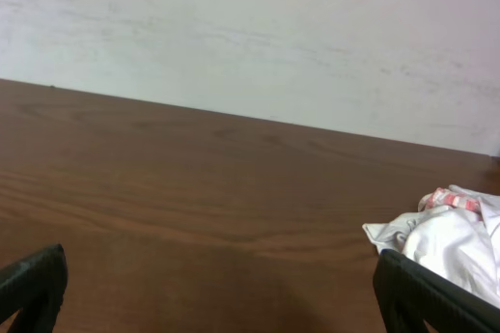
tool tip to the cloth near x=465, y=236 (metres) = 0.322
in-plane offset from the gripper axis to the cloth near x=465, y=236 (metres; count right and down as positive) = 0.239, 0.126
